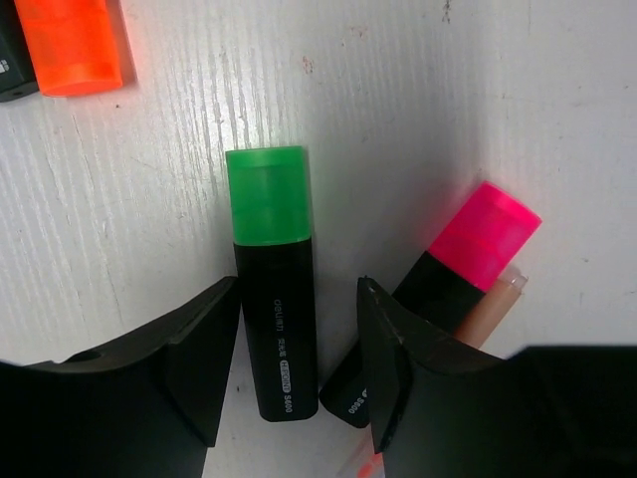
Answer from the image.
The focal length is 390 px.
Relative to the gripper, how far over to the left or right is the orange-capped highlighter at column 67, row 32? 6.9 cm to the left
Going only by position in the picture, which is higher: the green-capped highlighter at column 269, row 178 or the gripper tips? the green-capped highlighter at column 269, row 178
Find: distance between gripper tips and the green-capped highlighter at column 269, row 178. 4.4 cm
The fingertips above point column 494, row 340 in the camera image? yes
